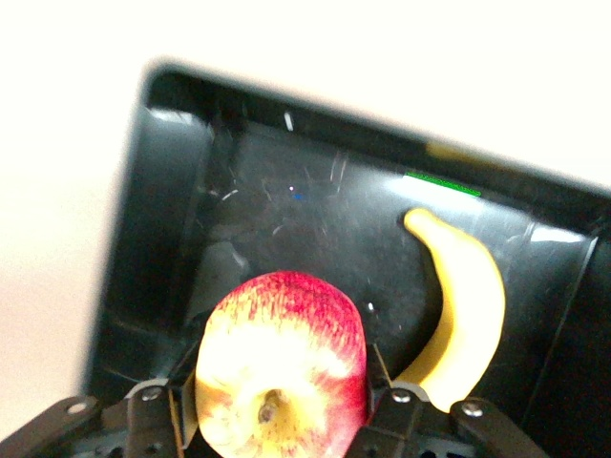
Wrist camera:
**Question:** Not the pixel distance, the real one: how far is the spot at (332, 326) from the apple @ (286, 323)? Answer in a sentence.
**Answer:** Taking depth into account, the spot at (332, 326) and the apple @ (286, 323) are 0.6 inches apart.

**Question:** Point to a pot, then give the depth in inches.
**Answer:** No pot in view, so I can't say.

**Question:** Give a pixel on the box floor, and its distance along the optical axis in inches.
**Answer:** (286, 211), 10.9 inches

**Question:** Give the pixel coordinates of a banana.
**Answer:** (469, 306)

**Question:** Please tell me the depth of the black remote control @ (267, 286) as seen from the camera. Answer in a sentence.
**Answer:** I can't tell, because I don't see any black remote control.

